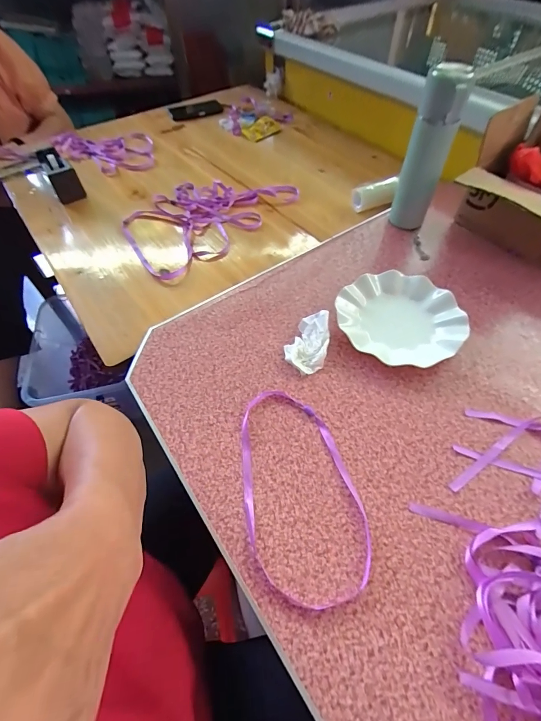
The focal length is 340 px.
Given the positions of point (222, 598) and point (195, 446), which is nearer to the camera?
point (195, 446)

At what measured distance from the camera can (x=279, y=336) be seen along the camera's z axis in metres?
0.528

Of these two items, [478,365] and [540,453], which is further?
[478,365]

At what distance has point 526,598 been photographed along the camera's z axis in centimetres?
32.6

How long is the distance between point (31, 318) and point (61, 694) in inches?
54.74

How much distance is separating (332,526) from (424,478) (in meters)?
0.123

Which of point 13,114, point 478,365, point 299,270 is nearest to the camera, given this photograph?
point 478,365

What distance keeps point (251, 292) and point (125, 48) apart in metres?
2.028

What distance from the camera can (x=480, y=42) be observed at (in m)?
1.516

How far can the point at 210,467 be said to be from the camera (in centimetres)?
41.3

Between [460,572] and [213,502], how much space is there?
26.6cm

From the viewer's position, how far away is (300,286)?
585 millimetres

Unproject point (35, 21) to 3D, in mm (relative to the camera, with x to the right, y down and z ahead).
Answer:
(-1127, -1626, 1646)

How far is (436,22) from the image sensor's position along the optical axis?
4.730ft

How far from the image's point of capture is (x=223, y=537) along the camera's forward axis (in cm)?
36.9

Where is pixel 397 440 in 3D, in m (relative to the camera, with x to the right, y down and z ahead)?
(0.159, 0.100, 0.429)

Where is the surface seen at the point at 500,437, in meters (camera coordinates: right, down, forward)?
(0.284, 0.096, 0.425)

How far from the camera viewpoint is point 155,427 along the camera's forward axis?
0.444m

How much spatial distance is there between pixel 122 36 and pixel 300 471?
7.628 feet

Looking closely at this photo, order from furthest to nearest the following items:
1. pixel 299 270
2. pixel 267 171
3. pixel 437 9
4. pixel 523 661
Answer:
pixel 437 9, pixel 267 171, pixel 299 270, pixel 523 661

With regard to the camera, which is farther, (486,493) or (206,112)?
(206,112)

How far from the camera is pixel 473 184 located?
54.4cm

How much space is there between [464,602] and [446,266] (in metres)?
0.497
